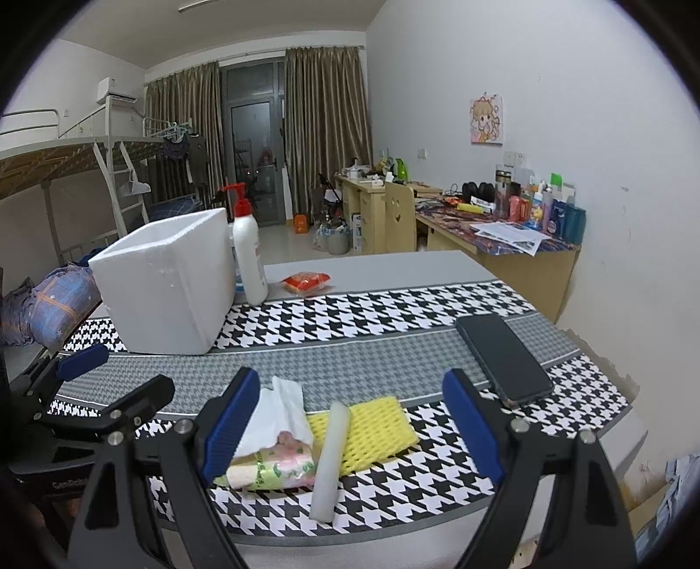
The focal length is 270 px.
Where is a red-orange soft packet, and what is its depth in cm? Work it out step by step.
Position in the image: (302, 283)
Opposite edges: (282, 284), (327, 284)
Span in the image = 327 − 282 = 45 px
Actual span ≈ 8.1 cm
Depth = focal length × actual span / span in the image = 270 × 8.1 / 45 = 48.6 cm
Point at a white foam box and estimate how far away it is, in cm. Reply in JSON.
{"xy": [166, 281], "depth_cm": 25.8}
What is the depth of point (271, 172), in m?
3.480
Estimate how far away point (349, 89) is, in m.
2.918
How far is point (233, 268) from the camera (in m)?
0.437
